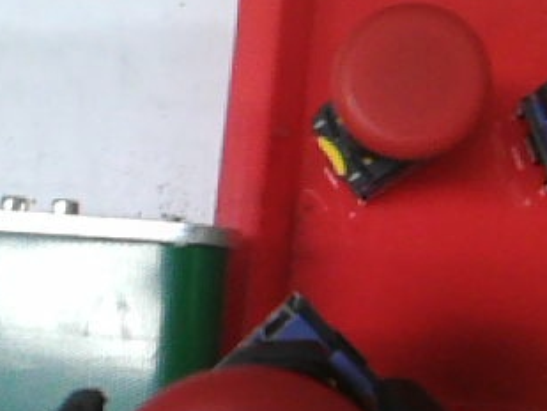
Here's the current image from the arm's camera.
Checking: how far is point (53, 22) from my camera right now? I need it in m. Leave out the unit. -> 0.295
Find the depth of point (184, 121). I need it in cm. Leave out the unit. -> 28.9
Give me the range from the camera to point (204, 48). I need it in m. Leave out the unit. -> 0.293
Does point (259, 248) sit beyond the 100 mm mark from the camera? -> Yes
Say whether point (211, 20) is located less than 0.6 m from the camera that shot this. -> Yes
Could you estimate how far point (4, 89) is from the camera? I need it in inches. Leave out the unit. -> 11.5
